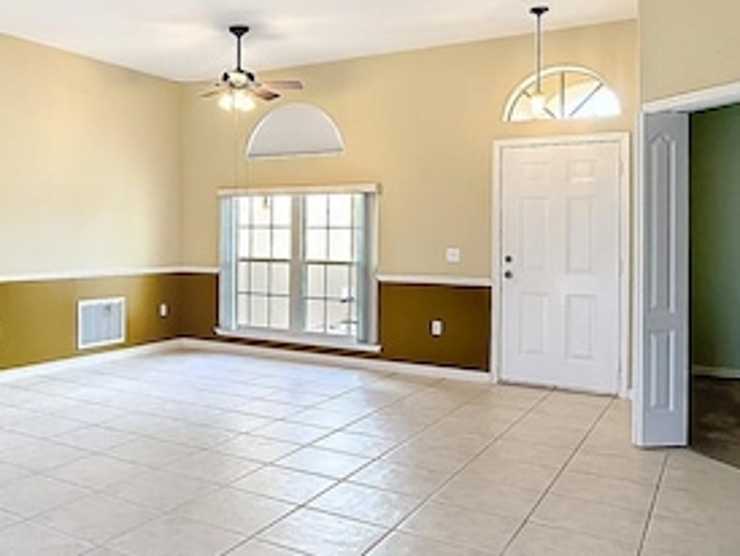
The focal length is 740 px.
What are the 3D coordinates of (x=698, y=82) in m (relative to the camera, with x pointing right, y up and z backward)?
(1.78, 1.15, -4.79)

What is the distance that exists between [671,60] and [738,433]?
2574mm

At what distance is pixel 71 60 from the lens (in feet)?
21.8

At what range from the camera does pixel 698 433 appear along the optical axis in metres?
5.80

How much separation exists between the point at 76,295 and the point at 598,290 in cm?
462

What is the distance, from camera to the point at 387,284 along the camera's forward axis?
7.52 meters

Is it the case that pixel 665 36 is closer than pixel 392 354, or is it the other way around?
pixel 665 36

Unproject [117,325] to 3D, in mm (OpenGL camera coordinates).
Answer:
(-2672, -502, -7474)

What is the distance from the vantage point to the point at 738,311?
8.08 m

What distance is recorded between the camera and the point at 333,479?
13.7ft

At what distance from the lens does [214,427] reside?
5.05 metres

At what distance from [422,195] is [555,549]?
428 centimetres

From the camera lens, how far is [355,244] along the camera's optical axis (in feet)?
25.2

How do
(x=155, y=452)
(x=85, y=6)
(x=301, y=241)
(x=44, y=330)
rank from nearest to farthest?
(x=155, y=452), (x=85, y=6), (x=44, y=330), (x=301, y=241)

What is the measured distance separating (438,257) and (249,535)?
4.33m

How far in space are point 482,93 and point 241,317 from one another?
3440 mm

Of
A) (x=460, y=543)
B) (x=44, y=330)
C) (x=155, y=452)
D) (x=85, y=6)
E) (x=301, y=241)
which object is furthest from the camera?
(x=301, y=241)

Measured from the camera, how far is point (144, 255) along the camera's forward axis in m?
7.80

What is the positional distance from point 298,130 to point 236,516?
5128 mm

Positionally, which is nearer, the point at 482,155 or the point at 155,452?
the point at 155,452

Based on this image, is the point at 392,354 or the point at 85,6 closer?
the point at 85,6

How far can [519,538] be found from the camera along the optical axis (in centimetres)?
359

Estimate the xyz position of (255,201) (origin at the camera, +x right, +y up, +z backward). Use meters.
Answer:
(-1.31, 0.85, -8.09)
